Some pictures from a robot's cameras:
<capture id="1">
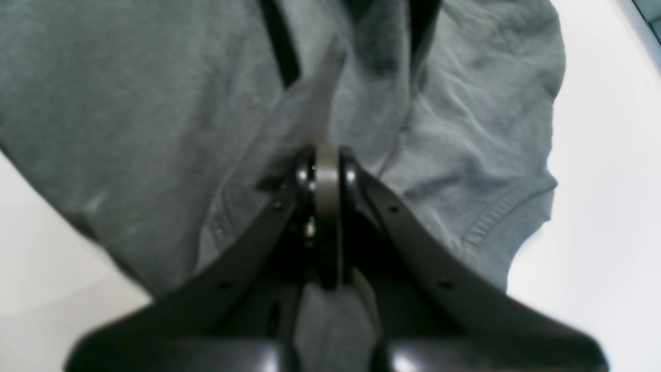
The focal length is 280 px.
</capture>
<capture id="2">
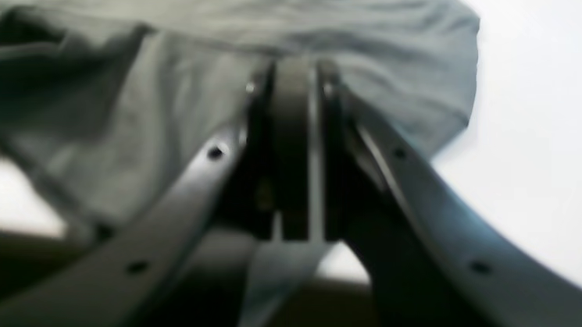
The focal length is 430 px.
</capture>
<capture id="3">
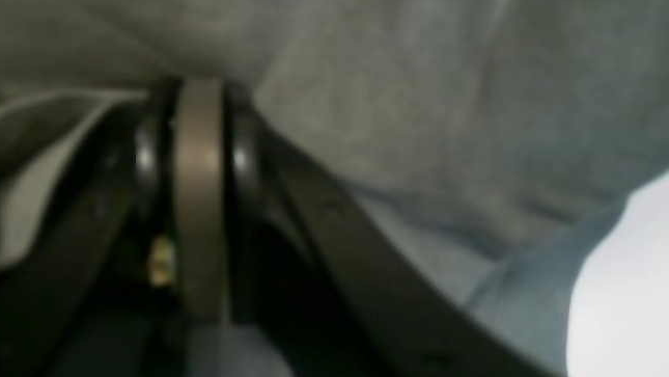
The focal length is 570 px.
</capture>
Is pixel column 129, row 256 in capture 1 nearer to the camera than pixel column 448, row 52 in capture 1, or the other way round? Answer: Pixel column 129, row 256 in capture 1
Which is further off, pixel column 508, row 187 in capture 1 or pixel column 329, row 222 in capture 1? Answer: Pixel column 508, row 187 in capture 1
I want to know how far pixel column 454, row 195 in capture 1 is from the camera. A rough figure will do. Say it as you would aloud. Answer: Six inches
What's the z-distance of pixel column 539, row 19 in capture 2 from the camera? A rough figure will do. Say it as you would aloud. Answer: Sixteen inches
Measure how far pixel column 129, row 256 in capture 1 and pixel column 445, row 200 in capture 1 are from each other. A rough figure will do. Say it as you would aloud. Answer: Five inches
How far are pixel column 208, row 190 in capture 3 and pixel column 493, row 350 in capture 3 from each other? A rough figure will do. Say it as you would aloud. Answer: Two inches
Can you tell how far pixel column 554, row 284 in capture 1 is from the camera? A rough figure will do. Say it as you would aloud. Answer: Seven inches
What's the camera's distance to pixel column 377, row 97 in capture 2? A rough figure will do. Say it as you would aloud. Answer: Ten inches
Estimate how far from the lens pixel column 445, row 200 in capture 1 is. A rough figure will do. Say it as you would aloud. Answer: Six inches
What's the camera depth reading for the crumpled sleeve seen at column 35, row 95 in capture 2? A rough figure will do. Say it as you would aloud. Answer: Seven inches
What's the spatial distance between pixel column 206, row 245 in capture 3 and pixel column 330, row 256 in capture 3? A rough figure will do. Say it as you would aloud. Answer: One inch
